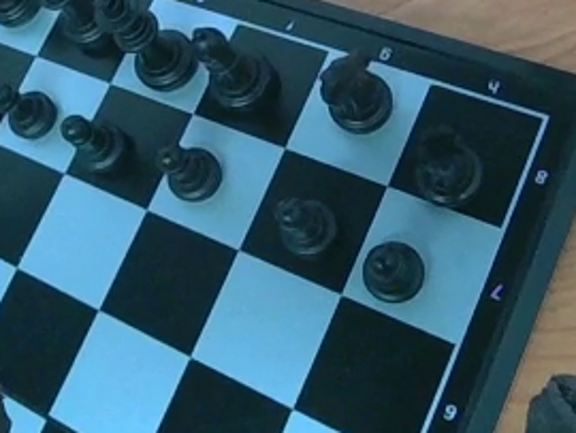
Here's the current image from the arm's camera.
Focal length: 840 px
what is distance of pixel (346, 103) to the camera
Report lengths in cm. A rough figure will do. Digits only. 22
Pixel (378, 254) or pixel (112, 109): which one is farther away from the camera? pixel (112, 109)
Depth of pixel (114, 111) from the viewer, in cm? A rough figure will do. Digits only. 26
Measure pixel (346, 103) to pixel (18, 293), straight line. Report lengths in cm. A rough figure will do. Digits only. 11
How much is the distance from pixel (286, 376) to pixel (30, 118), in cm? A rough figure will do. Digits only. 11
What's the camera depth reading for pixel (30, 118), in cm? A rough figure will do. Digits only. 25
